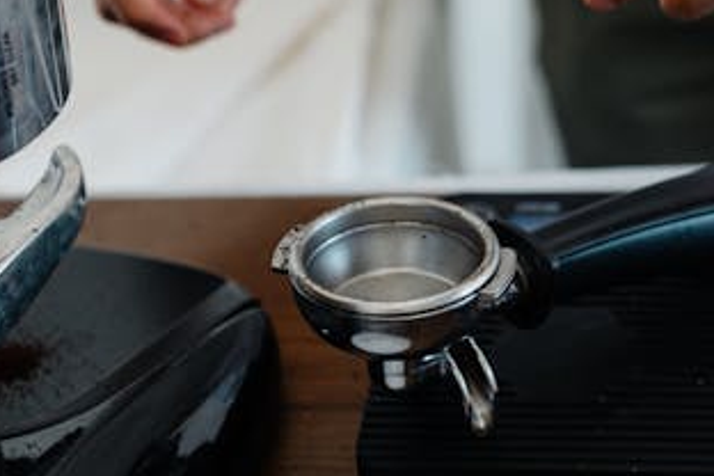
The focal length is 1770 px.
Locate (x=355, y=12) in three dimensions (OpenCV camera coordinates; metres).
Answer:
(0.00, -0.20, 1.56)

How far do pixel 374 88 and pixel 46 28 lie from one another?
3.05 ft

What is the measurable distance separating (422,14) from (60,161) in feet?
3.59

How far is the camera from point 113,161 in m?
1.25

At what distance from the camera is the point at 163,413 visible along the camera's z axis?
60 centimetres

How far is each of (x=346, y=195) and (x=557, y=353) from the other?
0.23 meters

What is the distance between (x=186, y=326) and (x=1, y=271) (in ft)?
0.36

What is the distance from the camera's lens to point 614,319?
0.65 meters

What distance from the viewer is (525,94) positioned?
6.91ft

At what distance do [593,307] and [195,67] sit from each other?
2.63ft

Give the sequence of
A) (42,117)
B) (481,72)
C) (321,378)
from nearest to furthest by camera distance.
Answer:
(42,117) < (321,378) < (481,72)

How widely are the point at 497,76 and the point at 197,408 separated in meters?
1.48

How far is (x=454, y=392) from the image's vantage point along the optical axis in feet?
2.04

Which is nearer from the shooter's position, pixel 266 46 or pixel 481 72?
pixel 266 46

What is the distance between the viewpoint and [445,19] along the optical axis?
5.86ft

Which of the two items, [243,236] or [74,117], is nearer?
[243,236]

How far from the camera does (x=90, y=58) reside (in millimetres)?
1463

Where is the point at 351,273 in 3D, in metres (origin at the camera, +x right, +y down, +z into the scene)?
(0.00, 0.01, 0.63)

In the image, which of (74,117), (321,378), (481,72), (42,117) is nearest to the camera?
(42,117)

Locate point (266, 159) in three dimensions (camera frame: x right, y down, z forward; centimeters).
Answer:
(-7, -6, 132)

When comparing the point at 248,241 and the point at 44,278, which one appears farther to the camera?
the point at 248,241

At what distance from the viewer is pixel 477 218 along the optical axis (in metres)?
0.63

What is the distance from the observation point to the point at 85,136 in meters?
1.28
